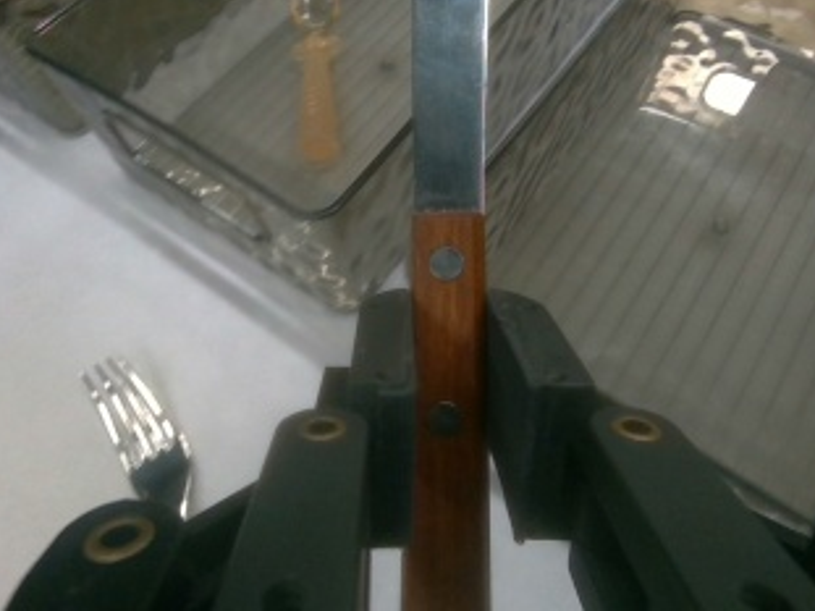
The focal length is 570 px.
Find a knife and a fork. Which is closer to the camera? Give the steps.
Knife: pixel (446, 565), depth ≈ 8.4 cm
Fork: pixel (150, 444), depth ≈ 22.4 cm
Comparison: 8.4 < 22.4
Closer to the camera: knife
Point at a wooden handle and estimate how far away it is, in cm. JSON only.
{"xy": [318, 132], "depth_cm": 27.2}
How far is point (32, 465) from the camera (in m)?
0.223
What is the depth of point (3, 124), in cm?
30.6
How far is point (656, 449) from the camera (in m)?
0.064
